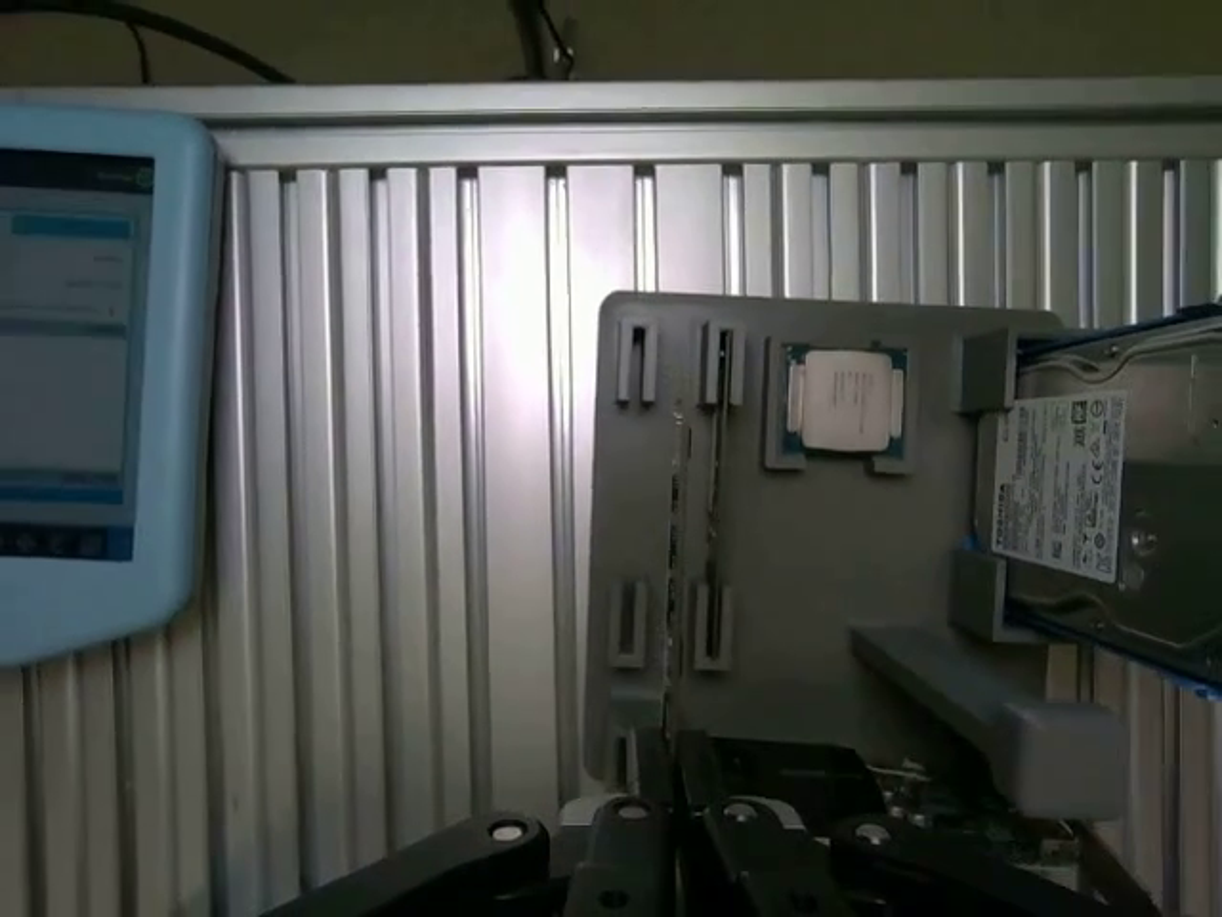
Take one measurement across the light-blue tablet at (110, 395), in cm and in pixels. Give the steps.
True size ≈ 21.2 cm
Edges: (110, 111), (110, 639)
Size in pixels = 639 − 111 = 528 px
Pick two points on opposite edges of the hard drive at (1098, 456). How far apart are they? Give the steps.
True size ≈ 10.4 cm
Edges: (1098, 333), (1098, 642)
Size in pixels = 642 − 333 = 309 px
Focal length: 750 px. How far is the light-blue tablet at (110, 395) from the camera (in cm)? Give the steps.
Distance = focal length × true size ÷ size in pixels = 750 × 21.2 ÷ 528 = 30.1 cm
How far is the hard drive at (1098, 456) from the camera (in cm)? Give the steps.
Distance = focal length × true size ÷ size in pixels = 750 × 10.4 ÷ 309 = 25.2 cm
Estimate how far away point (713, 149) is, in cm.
33.6
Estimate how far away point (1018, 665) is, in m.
0.339
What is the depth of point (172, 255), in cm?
29.9
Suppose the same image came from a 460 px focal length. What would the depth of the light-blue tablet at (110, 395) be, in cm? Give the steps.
Distance = focal length × true size ÷ size in pixels = 460 × 21.2 ÷ 528 = 18.5 cm
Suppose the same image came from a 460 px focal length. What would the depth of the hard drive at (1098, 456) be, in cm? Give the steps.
Distance = focal length × true size ÷ size in pixels = 460 × 10.4 ÷ 309 = 15.5 cm
